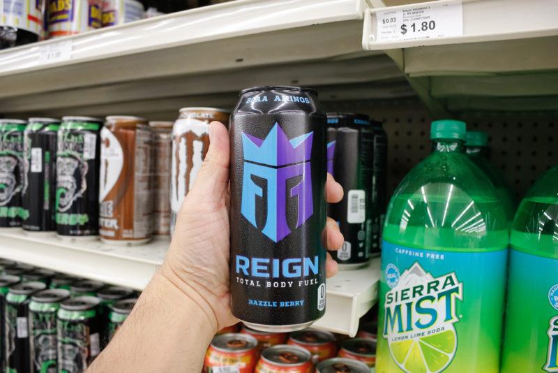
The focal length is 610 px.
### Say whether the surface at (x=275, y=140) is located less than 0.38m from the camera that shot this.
No.

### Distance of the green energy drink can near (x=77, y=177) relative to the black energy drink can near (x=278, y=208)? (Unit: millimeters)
Approx. 346mm.

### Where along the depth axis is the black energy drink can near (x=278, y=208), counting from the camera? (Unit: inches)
Approx. 18.7in.

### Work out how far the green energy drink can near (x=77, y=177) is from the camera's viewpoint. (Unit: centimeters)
Approx. 72.4cm.

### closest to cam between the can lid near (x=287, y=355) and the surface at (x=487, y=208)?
The surface at (x=487, y=208).

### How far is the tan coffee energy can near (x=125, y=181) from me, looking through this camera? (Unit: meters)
Approx. 0.706m.

